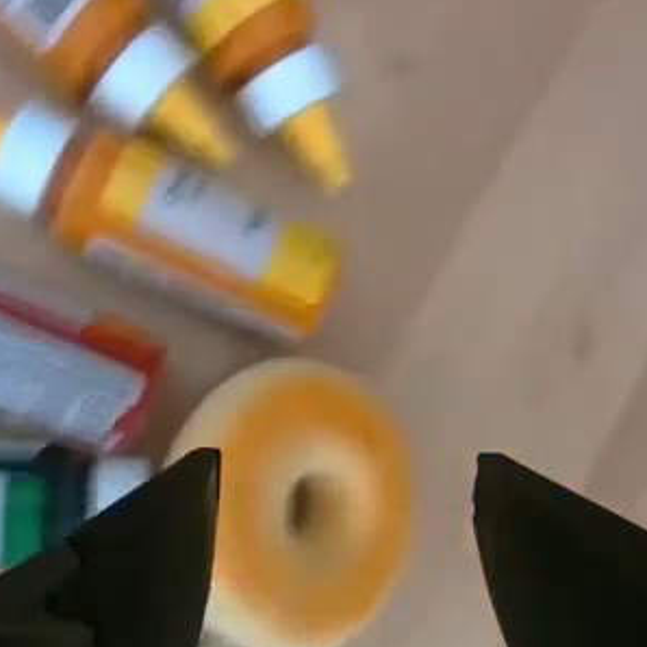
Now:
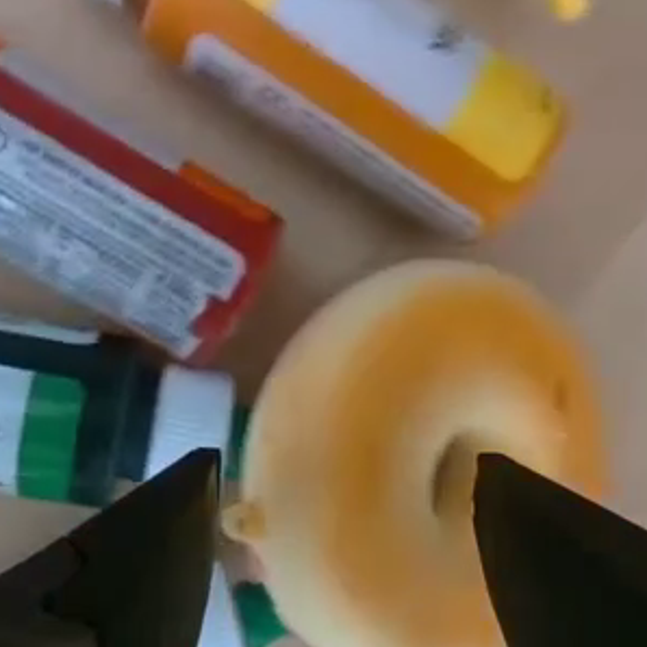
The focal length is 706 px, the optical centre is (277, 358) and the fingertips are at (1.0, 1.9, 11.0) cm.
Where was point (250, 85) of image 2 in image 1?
[131, 266]
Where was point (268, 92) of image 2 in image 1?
[144, 270]
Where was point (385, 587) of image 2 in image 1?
[265, 584]
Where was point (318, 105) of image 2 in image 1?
[178, 275]
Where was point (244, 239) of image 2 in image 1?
[141, 364]
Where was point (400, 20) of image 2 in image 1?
[222, 216]
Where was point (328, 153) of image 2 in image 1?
[190, 303]
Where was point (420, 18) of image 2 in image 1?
[236, 212]
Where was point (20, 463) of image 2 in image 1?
[2, 542]
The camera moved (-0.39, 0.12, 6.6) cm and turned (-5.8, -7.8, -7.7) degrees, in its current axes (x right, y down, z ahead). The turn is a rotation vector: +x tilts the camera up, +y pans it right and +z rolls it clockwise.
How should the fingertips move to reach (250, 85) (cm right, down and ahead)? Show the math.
In image 1: (131, 266)
Lens distortion: small
Corrected for the turn = (131, 266) rotated by (5.8, 7.8, 7.7) degrees = (245, 182)
Shift in y = 182 - 85 = 97 px
Pixels from centre = 182 - 358 = -176 px
Depth = (focal length · move down - pixels from centre · move ahead) / shift = (706 · 0.12 - (-176) · 6.6) / 97 = (84.72 - (-1161.6)) / 97 = 1246.32 / 97 = 12.8 cm
Right of the camera = (x - centre x) · depth / focal length = (250 - 277) · 12.8 / 706 = -0.5 cm
Down from the camera = (y - centre y) · depth / focal length = (85 - 358) · 12.8 / 706 = -4.9 cm
From the fingertips = (right, down, depth) - fingertips = (-0.5, -4.9, 12.8) - (1.0, 1.9, 11.0) = (-1.5, -6.8, 1.8) cm
Between the fingers? no
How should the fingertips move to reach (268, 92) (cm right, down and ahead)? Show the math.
In image 1: (144, 270)
Lens distortion: small
Corrected for the turn = (144, 270) rotated by (5.8, 7.8, 7.7) degrees = (258, 187)
Shift in y = 187 - 92 = 95 px
Pixels from centre = 187 - 358 = -171 px
Depth = (focal length · move down - pixels from centre · move ahead) / shift = (706 · 0.12 - (-171) · 6.6) / 95 = (84.72 - (-1128.6)) / 95 = 1213.32 / 95 = 12.8 cm
Right of the camera = (x - centre x) · depth / focal length = (268 - 277) · 12.8 / 706 = -0.2 cm
Down from the camera = (y - centre y) · depth / focal length = (92 - 358) · 12.8 / 706 = -4.8 cm
From the fingertips = (right, down, depth) - fingertips = (-0.2, -4.8, 12.8) - (1.0, 1.9, 11.0) = (-1.2, -6.7, 1.8) cm
Between the fingers? no
